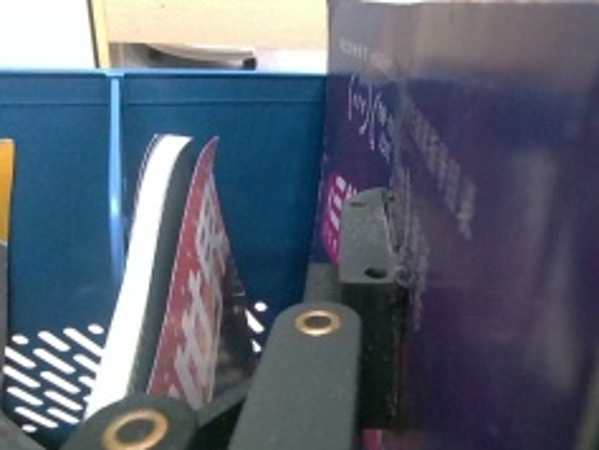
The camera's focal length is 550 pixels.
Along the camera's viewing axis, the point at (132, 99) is 21 centimeters out.
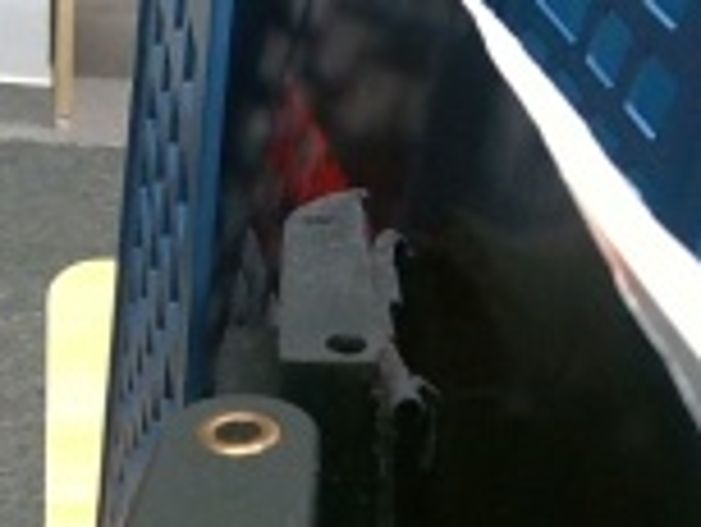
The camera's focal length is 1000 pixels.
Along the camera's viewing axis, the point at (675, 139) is 17 centimeters out.
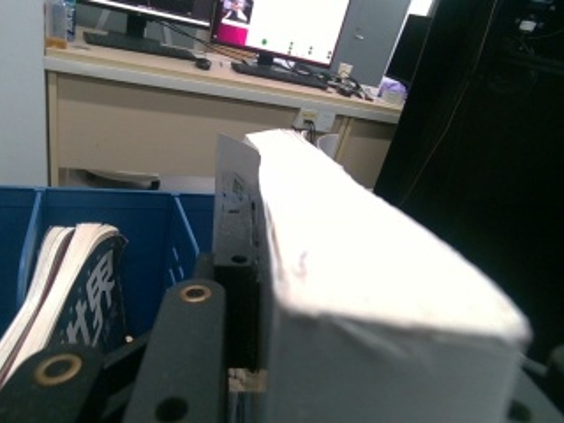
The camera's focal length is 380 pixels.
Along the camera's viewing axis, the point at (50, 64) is 115 centimeters out.
